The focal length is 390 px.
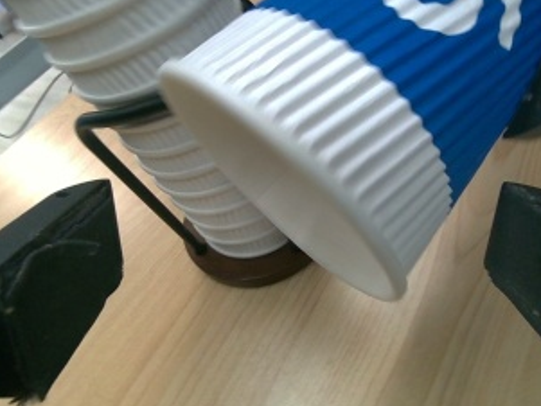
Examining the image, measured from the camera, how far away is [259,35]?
2.89 inches

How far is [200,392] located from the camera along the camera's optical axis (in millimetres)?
204

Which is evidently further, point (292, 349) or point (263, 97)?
point (292, 349)

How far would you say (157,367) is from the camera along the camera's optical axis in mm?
222

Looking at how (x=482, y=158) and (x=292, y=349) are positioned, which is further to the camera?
(x=292, y=349)

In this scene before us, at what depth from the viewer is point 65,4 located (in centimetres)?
12.0

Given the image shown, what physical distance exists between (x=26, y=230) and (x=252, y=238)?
149 mm

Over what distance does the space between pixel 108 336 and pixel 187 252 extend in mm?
72

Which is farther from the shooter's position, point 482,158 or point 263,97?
point 482,158

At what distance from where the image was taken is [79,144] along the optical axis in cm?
40.8

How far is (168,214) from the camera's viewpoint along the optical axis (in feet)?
0.71

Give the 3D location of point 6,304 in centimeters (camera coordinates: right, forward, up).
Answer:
(-4.1, 6.1, -1.6)

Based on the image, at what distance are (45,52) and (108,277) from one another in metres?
0.10

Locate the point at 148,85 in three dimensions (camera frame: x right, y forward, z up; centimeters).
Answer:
(-4.4, 14.1, 4.2)

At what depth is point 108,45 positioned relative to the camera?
13.0 cm

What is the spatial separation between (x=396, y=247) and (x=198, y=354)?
0.17 metres

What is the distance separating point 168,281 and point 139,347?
0.04m

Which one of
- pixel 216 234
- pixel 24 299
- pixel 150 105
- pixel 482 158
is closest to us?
pixel 24 299

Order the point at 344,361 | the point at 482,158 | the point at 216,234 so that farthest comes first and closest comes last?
the point at 216,234, the point at 344,361, the point at 482,158

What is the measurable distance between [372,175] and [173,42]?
0.325 feet

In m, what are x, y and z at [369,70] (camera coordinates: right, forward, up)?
(0.017, 0.067, 0.023)

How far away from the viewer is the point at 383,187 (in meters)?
0.07

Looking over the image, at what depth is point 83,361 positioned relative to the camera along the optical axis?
0.24m
